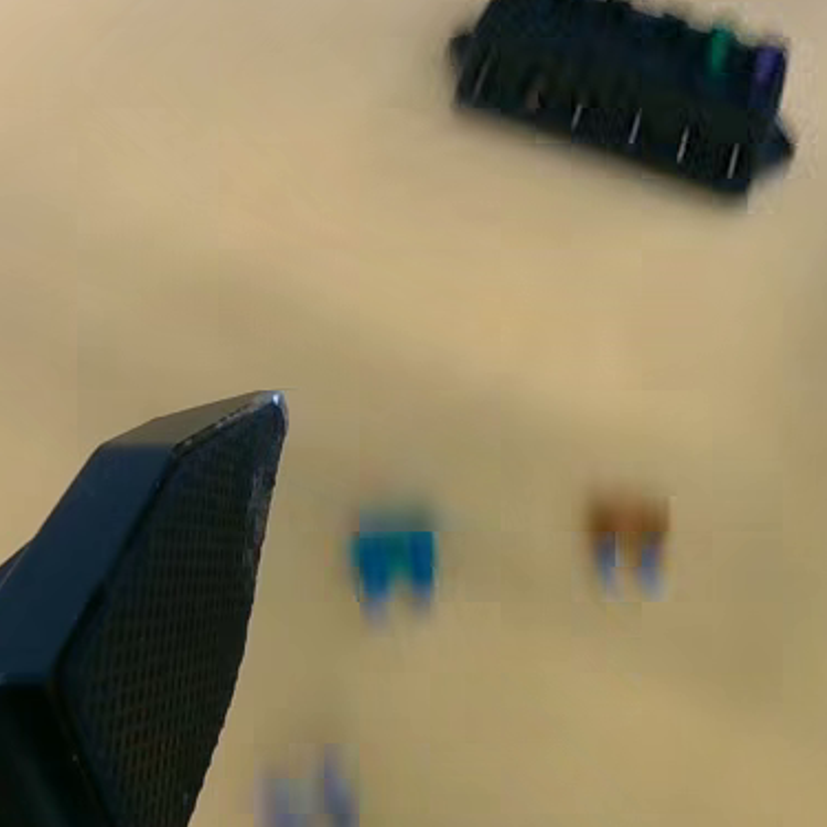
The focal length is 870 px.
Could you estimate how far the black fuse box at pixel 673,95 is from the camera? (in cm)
24.4 cm
